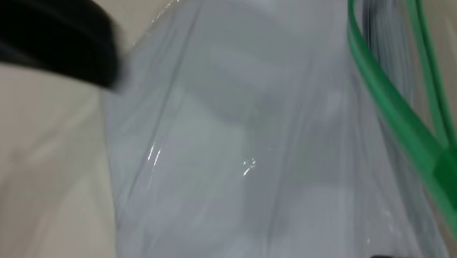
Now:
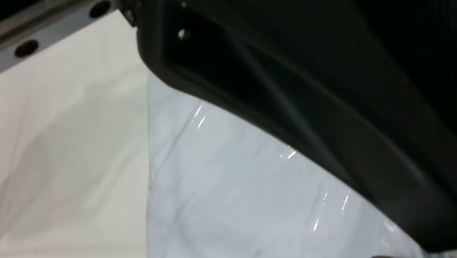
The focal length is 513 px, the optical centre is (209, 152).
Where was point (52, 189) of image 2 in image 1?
[6, 257]
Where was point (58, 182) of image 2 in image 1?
[10, 248]
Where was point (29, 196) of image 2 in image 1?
out of view
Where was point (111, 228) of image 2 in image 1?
out of view
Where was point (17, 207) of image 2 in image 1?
out of view
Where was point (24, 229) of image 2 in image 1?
out of view
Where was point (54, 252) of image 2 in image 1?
out of view
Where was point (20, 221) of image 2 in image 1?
out of view
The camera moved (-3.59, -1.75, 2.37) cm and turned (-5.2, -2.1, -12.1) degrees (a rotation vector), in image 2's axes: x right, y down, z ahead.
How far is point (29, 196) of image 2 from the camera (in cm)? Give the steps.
Match in image 1: out of view, so can't triangulate
Estimated depth ≈ 42.6 cm
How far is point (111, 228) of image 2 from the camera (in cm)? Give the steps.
Match in image 1: out of view, so can't triangulate
Estimated depth ≈ 33.4 cm
